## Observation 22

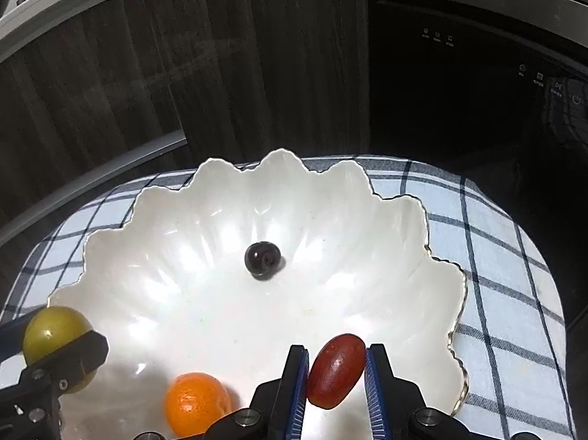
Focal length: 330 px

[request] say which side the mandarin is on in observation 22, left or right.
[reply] left
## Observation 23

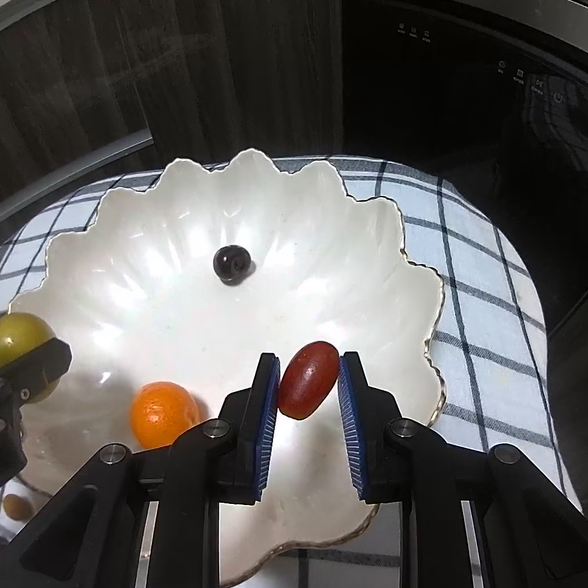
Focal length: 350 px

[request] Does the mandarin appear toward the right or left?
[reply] left
